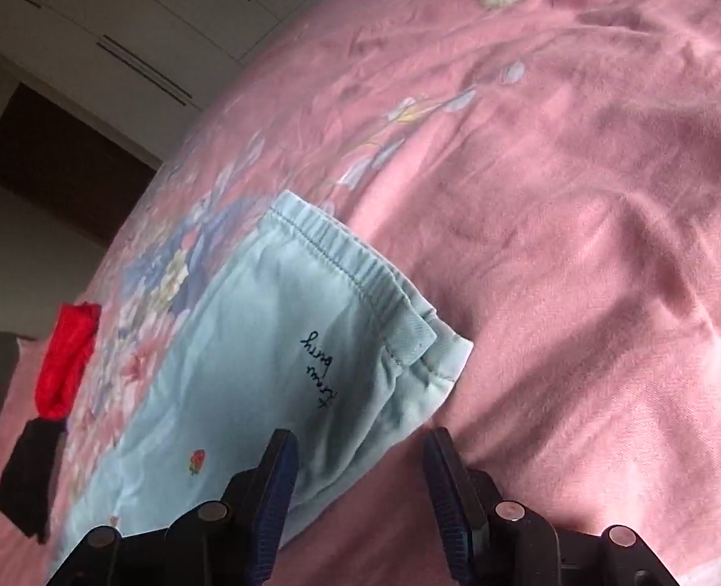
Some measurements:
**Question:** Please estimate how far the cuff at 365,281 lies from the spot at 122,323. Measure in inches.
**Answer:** 17.5

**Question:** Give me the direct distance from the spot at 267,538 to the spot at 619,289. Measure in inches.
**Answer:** 4.3

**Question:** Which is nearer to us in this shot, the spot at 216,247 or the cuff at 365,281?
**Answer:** cuff at 365,281

